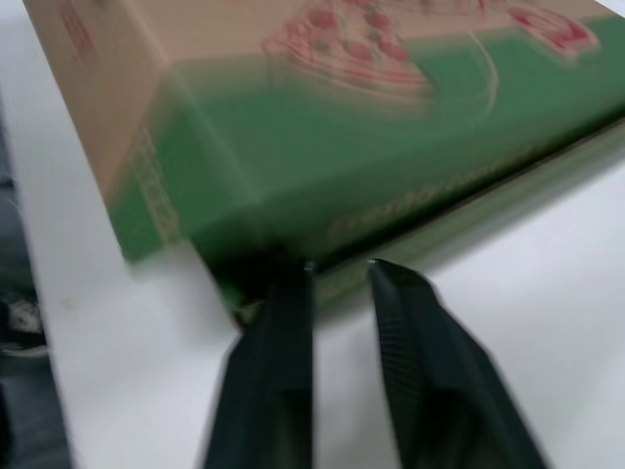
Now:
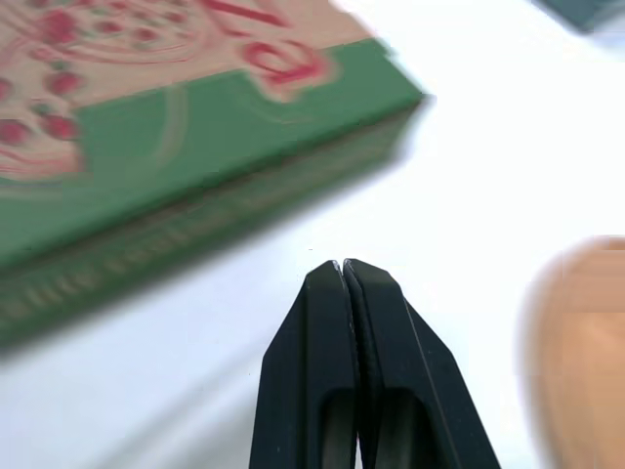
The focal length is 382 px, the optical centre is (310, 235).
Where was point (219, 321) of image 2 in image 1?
[479, 297]
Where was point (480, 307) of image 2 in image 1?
out of view
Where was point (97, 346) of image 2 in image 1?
hidden
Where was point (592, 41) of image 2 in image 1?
out of view
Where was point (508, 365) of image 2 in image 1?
out of view
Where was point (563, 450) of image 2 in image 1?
out of view
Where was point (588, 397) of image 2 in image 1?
out of view
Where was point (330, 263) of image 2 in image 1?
on the gripper
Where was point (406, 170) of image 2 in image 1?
out of view
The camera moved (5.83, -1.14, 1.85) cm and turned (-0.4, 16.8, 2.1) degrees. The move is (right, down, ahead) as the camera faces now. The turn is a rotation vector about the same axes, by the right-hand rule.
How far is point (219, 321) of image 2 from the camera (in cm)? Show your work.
Match in image 1: (479, 297)
Lens distortion: small
Corrected for the turn = (479, 297) rotated by (0.4, -16.8, -2.1) degrees = (359, 286)
Shift in x = 359 − 219 = 140 px
Pixels from centre = 359 − 310 = 49 px
Depth = (focal length × move right − pixels from centre × move ahead) / shift = (382 × 5.83 − 49 × 1.85) / 140 = (2227.06 − 90.65) / 140 = 2136.41 / 140 = 15.3 cm
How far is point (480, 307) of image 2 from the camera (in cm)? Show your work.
Match in image 1: out of view, so can't triangulate
Depth by eye ≈ 18.6 cm
